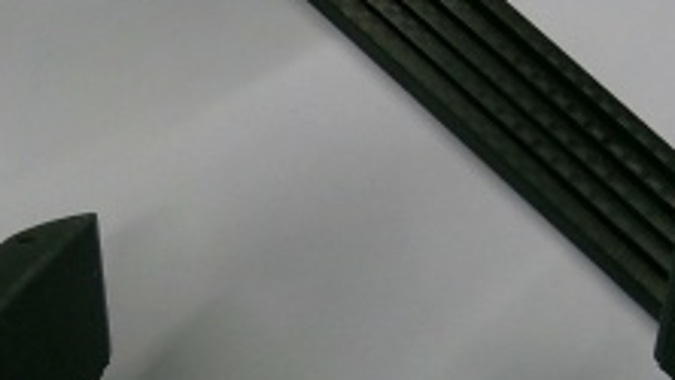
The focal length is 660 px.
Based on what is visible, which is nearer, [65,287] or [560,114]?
[65,287]

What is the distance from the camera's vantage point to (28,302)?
0.225 feet

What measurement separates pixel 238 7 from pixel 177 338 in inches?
2.90

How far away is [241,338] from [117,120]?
5.0 centimetres

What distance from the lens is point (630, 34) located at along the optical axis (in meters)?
0.15

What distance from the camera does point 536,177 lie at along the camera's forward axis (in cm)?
12.8

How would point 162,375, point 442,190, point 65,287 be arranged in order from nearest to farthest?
point 65,287, point 162,375, point 442,190

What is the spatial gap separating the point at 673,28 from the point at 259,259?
0.11m

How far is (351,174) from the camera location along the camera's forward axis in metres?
0.13

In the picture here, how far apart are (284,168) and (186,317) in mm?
34

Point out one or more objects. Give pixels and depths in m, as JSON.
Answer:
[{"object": "strip", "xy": [533, 114], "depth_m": 0.135}]

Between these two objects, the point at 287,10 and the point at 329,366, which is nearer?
the point at 329,366

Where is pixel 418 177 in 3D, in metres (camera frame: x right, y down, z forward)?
(0.016, -0.002, 0.129)

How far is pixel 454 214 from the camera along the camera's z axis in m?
0.13

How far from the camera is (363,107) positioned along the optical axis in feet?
0.44

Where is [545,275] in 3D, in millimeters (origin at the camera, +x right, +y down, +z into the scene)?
(38, 16, 122)

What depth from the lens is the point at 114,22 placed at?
0.14 metres

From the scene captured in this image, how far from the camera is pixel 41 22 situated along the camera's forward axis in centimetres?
13.7
